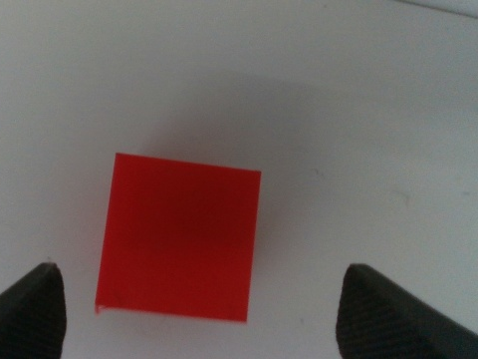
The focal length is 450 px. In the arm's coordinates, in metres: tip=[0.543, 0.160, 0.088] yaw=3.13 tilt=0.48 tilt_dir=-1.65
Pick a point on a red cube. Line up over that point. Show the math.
Red cube: pixel (177, 254)
Going straight down, the gripper lands at: (192, 284)
Error right in the picture ≈ -0.005 m
Error up in the picture ≈ 0.010 m
Picture right, in the arm's axes = (cos(yaw), sin(yaw)) = (cos(3.13), sin(3.13)) = (-1.000, 0.012)
Picture up, in the arm's axes = (-sin(yaw), cos(yaw)) = (-0.012, -1.000)
Move = error right × picture right + error up × picture up = -0.005 × (-1.000, 0.012) + 0.010 × (-0.012, -1.000) = (0.005, -0.010) m
Target = tip + move = (0.543, 0.160) + (0.005, -0.010) = (0.548, 0.150) m
Distance to move = √(0.005² + (-0.010)²) = 0.011 m
Lined up already (within 0.02 m)? 0.011 < 0.02, so yes
